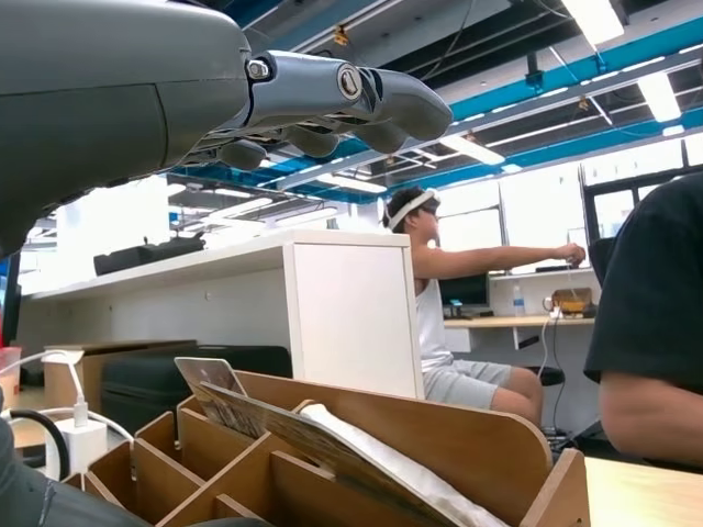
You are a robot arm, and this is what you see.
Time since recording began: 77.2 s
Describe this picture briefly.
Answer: A grey robotic hand reaches over a brown compartmented organizer in an office, while a person wearing a headset sits in the background with an arm stretched out.
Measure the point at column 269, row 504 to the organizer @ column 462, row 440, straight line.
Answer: I get 75 mm.
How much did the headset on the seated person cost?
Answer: The photo doesn't show what the headset cost, so I can't tell.
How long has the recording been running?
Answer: The recording has been running for 77.2 seconds.
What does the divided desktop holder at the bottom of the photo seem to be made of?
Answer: Wood or wood-like board
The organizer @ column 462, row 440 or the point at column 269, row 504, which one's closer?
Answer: The organizer @ column 462, row 440 is closest.
